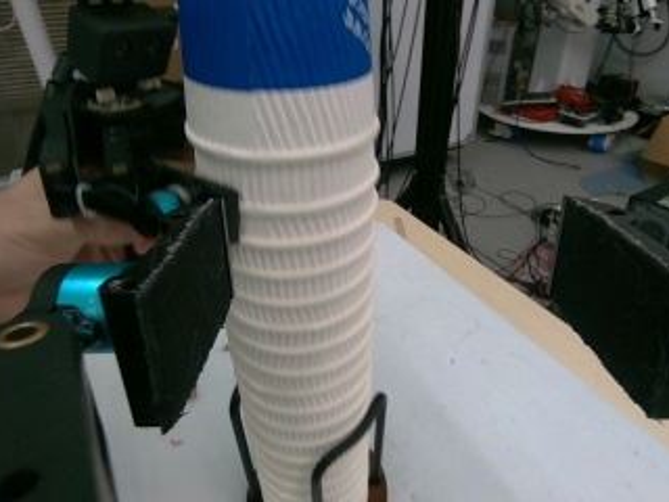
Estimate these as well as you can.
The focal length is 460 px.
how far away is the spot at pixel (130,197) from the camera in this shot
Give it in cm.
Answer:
It's 16.7cm away.
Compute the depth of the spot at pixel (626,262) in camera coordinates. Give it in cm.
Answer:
About 7.8cm.
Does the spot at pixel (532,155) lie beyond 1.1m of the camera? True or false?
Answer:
true
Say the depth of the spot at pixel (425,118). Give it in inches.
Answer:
54.5in.
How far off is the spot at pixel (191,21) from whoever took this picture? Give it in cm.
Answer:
About 14.5cm from the camera.
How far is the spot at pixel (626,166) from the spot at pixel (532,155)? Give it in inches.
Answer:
About 19.4in, straight-line.
